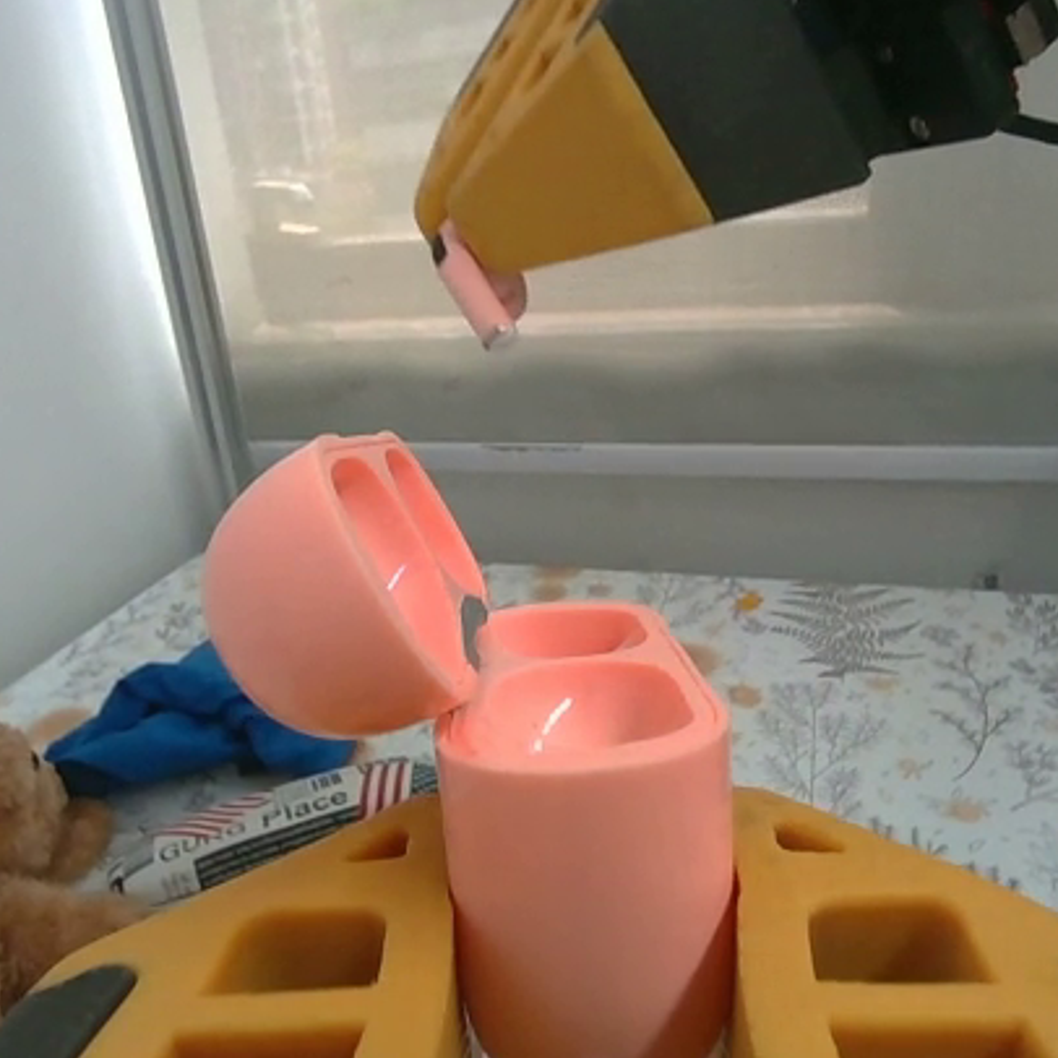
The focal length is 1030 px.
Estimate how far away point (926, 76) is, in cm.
17.5
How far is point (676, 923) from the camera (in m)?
0.068
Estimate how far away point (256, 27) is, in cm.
82.8
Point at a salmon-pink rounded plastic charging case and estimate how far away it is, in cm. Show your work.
Position in the image: (582, 736)
Endpoints: (312, 443), (715, 1041)
Size in pixels = sqrt((715 - 312)^2 + (1041 - 443)^2) = 721 px
Physical size: about 5.2 cm
Distance from the camera = focal length * physical size / size in pixels = 1030 * 5.2 / 721 = 7.4 cm
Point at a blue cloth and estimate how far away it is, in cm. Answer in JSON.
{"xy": [178, 717], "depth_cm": 57.1}
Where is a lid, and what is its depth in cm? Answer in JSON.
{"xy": [345, 587], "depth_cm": 6.6}
